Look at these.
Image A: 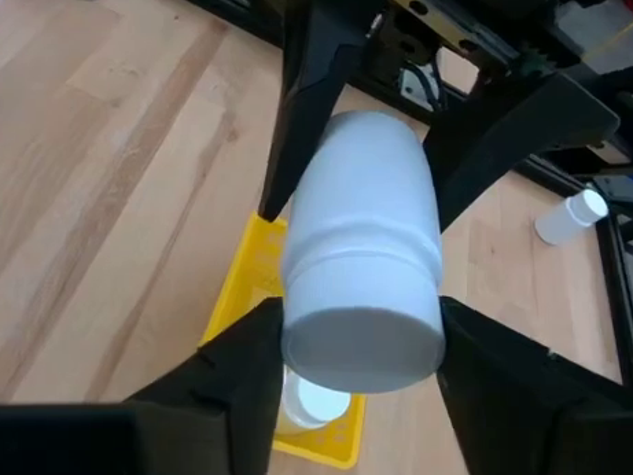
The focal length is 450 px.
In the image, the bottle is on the right.
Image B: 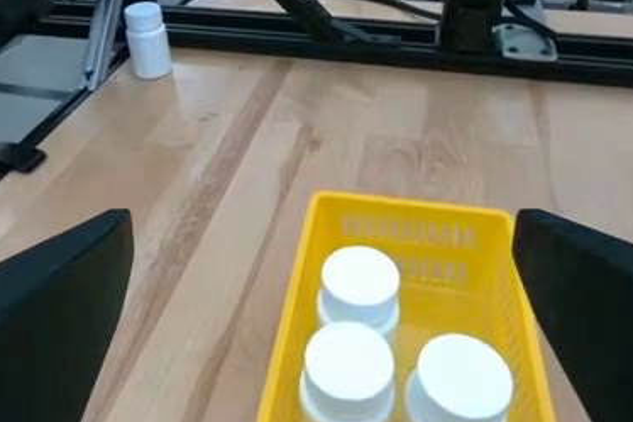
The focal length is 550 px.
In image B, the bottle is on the left.
